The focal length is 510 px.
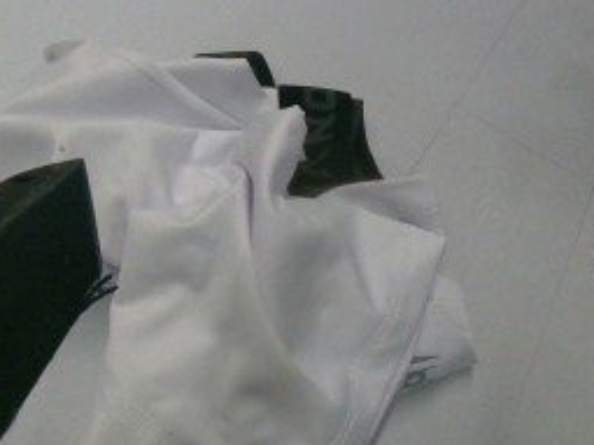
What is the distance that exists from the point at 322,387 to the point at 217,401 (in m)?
0.033

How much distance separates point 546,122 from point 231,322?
24.5 centimetres

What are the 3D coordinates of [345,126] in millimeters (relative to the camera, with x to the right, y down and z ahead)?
(23, -45, 238)

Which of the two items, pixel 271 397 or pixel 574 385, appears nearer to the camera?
pixel 271 397

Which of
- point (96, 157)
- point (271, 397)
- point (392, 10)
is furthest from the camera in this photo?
point (392, 10)

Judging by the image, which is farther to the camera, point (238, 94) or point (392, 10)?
point (392, 10)

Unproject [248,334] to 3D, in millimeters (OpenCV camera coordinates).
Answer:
(-15, 35, 158)

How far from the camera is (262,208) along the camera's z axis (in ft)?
0.553

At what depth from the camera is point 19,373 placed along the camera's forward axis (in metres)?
0.069

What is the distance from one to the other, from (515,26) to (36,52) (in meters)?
0.308

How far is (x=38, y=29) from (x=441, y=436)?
0.953 feet

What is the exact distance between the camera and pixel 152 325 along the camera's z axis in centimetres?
17.1

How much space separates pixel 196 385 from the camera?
162 mm

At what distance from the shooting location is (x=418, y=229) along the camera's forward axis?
196 mm

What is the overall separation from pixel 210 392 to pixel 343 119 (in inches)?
5.46

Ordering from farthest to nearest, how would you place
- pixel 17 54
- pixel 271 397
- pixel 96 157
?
pixel 17 54 > pixel 96 157 > pixel 271 397

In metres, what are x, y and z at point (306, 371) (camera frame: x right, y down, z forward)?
(0.003, 0.047, 0.158)

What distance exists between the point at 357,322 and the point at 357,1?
24.7 centimetres

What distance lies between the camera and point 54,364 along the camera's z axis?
0.194 meters

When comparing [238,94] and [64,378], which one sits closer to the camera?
[64,378]

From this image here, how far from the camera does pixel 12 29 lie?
28.1 centimetres

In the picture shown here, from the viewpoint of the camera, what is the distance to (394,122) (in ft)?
0.937

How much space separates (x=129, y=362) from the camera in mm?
165
